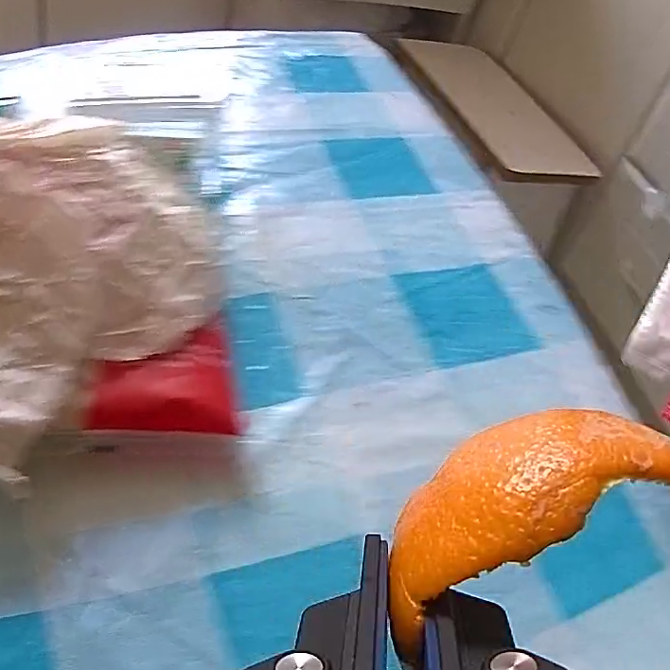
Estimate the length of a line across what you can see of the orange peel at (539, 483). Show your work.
Physical size ≈ 5.4 cm
Edges: (393, 581), (632, 422)
Size in the image = √((632 - 393)² + (581 - 422)²) = 287 px
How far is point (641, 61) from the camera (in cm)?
62.5
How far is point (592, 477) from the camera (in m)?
0.096
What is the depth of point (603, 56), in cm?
67.8
